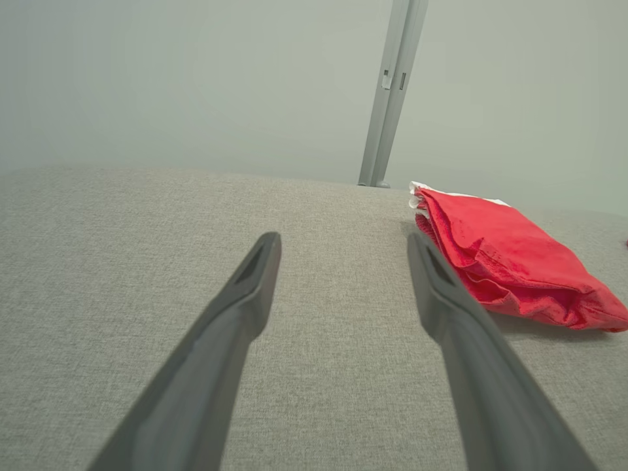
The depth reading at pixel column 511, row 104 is 28 in.
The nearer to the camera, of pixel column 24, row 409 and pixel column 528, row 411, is pixel column 528, row 411.
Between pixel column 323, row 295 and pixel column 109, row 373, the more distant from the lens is pixel column 323, row 295.
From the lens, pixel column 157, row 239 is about 12 in away.
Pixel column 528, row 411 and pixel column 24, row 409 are 10 in apart.
